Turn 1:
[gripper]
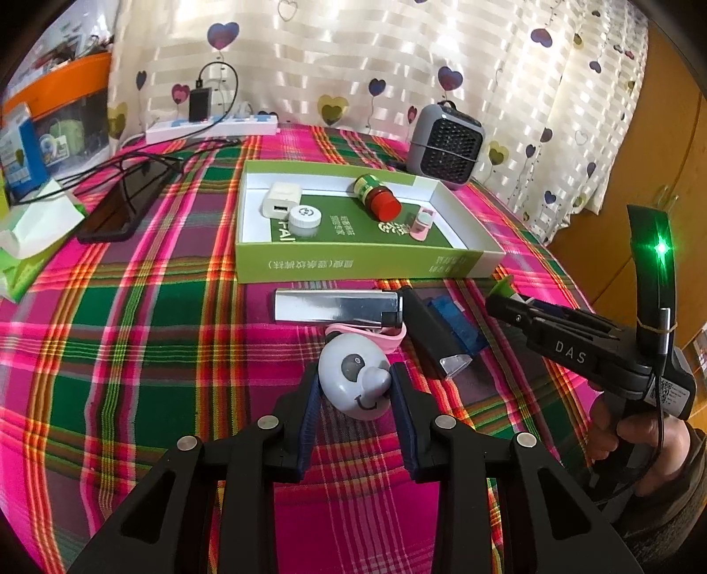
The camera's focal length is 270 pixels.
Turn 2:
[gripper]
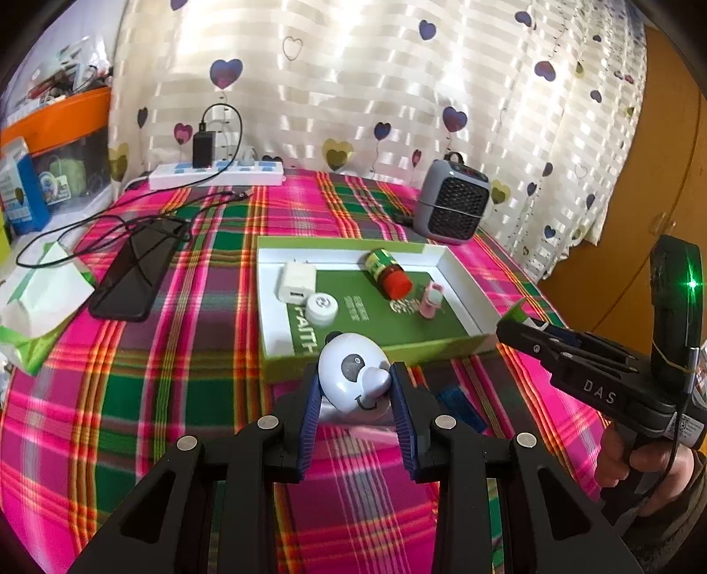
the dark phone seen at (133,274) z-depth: 8 inches
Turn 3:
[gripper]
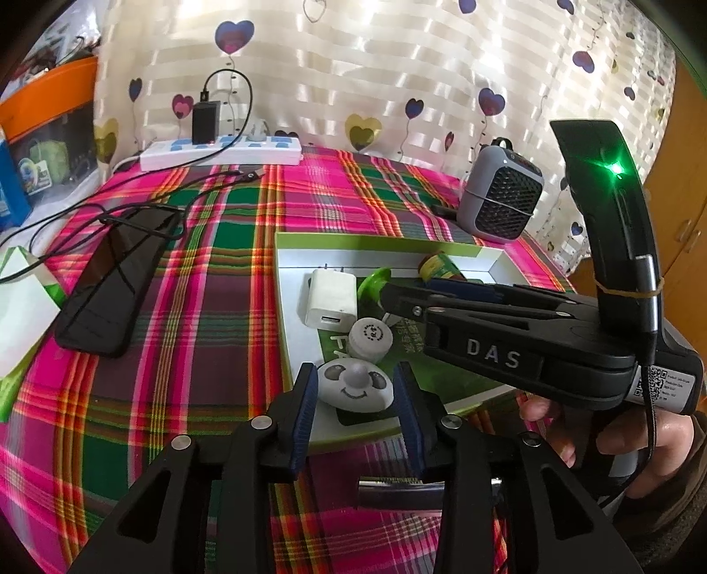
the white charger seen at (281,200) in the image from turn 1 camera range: 9 inches
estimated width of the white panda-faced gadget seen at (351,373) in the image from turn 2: 1 inch
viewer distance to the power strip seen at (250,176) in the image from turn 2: 16 inches
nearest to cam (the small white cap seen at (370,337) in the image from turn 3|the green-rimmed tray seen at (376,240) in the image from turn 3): the small white cap
